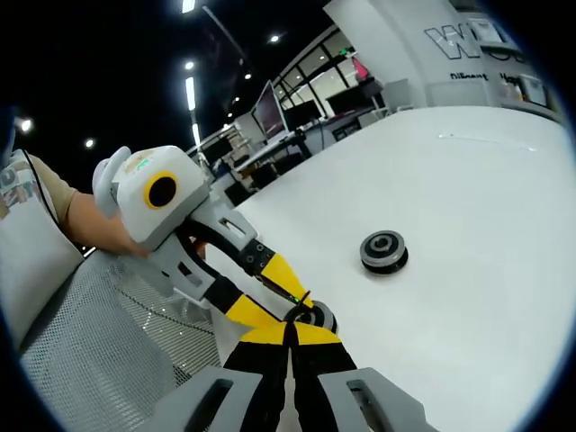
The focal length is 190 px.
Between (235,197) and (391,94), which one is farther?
(235,197)

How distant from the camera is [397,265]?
13.8 cm

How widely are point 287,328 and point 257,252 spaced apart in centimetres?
6.3

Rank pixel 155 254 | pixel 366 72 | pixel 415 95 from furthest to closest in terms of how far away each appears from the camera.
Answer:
pixel 366 72 > pixel 415 95 > pixel 155 254

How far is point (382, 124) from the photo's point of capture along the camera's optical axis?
2.084 ft

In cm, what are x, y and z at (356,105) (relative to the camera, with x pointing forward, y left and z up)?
(230.5, -99.2, 183.0)

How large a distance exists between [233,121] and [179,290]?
5262 mm

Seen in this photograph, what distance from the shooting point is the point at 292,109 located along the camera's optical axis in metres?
2.18

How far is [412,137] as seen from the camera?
0.38 m

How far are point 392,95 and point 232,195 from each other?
289.4cm

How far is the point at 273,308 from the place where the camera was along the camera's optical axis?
7.15 inches

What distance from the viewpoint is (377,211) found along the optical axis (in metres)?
0.22

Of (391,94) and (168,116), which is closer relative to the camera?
(391,94)

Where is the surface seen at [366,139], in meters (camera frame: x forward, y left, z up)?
(0.525, -0.242, 0.279)

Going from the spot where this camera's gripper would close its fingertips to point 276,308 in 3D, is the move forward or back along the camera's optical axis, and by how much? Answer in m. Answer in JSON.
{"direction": "forward", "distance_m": 0.054}

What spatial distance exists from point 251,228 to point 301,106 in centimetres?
265.0

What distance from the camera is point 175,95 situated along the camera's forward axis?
214.7 cm

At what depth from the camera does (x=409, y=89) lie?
1.37m

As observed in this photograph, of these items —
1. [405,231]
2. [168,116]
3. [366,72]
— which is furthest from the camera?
[168,116]

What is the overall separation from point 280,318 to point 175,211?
0.13 metres

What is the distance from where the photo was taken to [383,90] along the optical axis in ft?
5.35

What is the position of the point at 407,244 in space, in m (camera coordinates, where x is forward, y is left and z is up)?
(0.159, -0.112, -0.016)

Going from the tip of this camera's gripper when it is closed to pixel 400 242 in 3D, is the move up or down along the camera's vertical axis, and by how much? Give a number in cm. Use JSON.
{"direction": "up", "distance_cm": 4.9}

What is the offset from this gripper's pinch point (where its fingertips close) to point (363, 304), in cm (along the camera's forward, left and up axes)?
(1.1, -5.4, -0.1)

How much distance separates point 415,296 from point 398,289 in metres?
0.02

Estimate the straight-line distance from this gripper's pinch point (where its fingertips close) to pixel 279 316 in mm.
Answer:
52

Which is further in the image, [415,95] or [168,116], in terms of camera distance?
[168,116]
